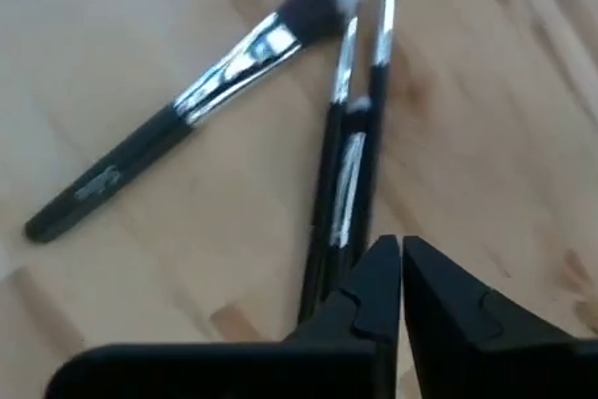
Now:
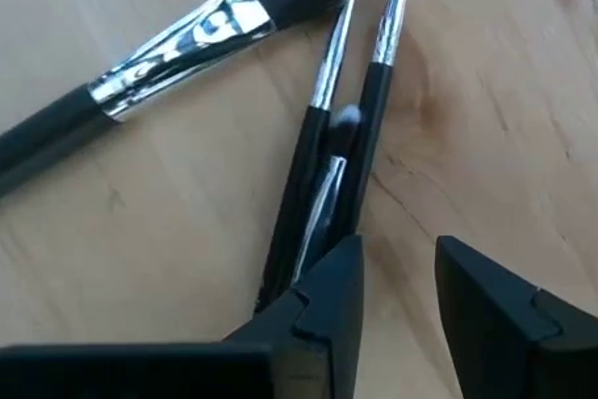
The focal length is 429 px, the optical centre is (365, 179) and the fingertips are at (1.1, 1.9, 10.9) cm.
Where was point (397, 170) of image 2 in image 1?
[396, 139]
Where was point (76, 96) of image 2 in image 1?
[165, 113]
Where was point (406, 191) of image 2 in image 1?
[403, 153]
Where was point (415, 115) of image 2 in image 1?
[403, 98]
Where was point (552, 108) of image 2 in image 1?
[504, 84]
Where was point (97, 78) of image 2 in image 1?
[177, 99]
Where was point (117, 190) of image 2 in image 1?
[198, 177]
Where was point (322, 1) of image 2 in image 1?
[330, 25]
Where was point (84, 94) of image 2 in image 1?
[170, 111]
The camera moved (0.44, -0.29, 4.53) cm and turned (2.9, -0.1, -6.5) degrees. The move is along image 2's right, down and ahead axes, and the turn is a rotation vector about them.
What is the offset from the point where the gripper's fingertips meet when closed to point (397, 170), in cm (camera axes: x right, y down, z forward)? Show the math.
Same point in image 1: (396, 139)
Lens distortion: small
With the camera's turn undone = (396, 139) rotated by (-2.9, 0.1, 6.5) degrees = (400, 165)
Shift in y = 165 - 170 = -5 px, too small to triangulate
Estimated depth ~ 11.4 cm
Right of the camera = (x - centre x) * depth / focal length = (397 - 365) * 11.4 / 429 = 0.9 cm
Down from the camera = (y - centre y) * depth / focal length = (170 - 179) * 11.4 / 429 = -0.2 cm
Offset = (right, down, depth) - fingertips = (0.9, -0.2, 11.4) - (1.1, 1.9, 10.9) = (-0.2, -2.1, 0.5) cm
Is that point where the fingertips would close? maybe
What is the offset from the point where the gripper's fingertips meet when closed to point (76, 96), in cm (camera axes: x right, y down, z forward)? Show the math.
Same point in image 1: (165, 113)
Lens distortion: small
With the camera's turn undone = (165, 113) rotated by (-2.9, 0.1, 6.5) degrees = (175, 113)
Shift in x = 175 - 76 = 99 px
Pixels from centre = 175 - 365 = -190 px
Depth = (focal length * move right - pixels from centre * move ahead) / shift = (429 * 0.44 - (-190) * 4.53) / 99 = (188.76 - (-860.7)) / 99 = 1049.46 / 99 = 10.6 cm
Right of the camera = (x - centre x) * depth / focal length = (76 - 365) * 10.6 / 429 = -7.1 cm
Down from the camera = (y - centre y) * depth / focal length = (96 - 179) * 10.6 / 429 = -2.1 cm
Offset = (right, down, depth) - fingertips = (-7.1, -2.1, 10.6) - (1.1, 1.9, 10.9) = (-8.2, -4.0, -0.3) cm
Is that point where the fingertips would close? no
